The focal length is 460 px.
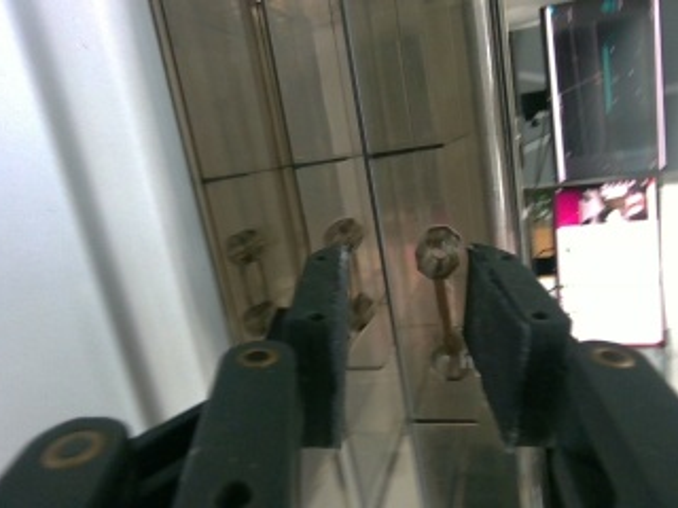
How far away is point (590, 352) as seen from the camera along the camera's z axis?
2.62 inches

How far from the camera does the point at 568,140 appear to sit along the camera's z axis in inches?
59.33

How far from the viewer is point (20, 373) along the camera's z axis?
10.4 cm

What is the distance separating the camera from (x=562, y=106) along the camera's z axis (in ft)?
4.801

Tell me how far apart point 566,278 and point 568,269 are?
39mm

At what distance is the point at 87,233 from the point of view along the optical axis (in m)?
0.122

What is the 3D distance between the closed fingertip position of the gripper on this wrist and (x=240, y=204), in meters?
0.060

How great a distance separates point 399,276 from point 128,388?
0.265 ft

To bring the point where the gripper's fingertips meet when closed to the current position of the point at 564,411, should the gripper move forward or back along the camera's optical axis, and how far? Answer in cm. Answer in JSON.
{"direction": "back", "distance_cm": 4.2}

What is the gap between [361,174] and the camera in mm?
114

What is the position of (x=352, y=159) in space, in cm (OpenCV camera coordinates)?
(0.4, -2.3, 11.4)

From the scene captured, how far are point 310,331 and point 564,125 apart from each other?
166.5 centimetres

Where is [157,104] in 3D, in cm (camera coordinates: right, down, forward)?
(-5.7, -4.7, 14.9)

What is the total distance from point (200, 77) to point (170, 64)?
0.056ft

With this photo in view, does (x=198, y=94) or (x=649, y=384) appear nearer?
(x=649, y=384)

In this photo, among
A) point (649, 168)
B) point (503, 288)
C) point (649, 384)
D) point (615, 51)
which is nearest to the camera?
point (649, 384)

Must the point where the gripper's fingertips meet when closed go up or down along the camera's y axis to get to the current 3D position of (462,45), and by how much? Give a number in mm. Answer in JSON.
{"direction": "up", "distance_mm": 50}

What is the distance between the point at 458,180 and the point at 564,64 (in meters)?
1.588

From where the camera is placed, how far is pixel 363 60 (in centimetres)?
10.3

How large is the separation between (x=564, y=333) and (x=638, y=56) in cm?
167.8

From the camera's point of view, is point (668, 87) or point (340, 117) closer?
point (340, 117)

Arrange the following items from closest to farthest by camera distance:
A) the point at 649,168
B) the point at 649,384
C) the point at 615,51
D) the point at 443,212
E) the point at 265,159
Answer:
the point at 649,384 < the point at 443,212 < the point at 265,159 < the point at 615,51 < the point at 649,168

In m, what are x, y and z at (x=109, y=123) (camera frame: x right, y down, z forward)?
(-0.063, -0.036, 0.132)

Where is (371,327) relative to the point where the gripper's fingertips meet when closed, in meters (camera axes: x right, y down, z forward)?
(-0.007, 0.014, 0.015)

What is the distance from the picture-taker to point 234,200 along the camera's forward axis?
146 mm

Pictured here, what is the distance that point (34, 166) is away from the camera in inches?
4.37

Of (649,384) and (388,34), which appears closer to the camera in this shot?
(649,384)
